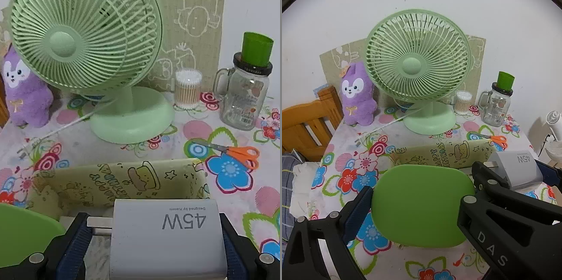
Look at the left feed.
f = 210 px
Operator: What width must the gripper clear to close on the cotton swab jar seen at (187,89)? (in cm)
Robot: 5.1 centimeters or so.
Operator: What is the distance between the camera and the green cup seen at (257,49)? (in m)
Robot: Roughly 0.263 meters.
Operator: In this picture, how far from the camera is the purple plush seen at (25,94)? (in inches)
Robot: Maybe 14.5 inches.
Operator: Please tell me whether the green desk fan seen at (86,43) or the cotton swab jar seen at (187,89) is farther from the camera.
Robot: The cotton swab jar is the farther one.
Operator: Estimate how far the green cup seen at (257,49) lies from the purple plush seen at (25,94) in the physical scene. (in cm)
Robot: Best guess: 45.1 centimeters.
